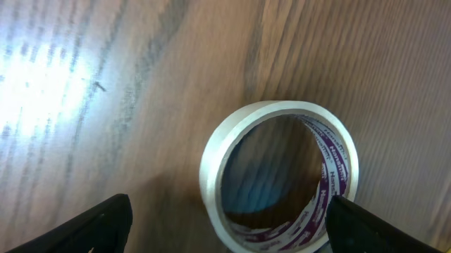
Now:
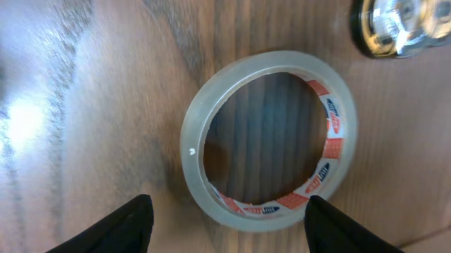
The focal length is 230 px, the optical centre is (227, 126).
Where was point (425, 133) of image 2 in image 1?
out of view
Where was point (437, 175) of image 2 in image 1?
out of view
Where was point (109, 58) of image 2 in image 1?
out of view
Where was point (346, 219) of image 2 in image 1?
on the gripper
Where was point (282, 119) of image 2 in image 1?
out of view
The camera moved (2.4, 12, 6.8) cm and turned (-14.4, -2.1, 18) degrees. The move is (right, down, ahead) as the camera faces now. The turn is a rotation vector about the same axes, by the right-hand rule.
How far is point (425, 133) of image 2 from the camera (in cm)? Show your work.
In image 1: out of view, so can't triangulate
Depth ~ 15.8 cm
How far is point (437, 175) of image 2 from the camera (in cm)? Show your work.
In image 1: out of view, so can't triangulate
Depth ~ 17.5 cm
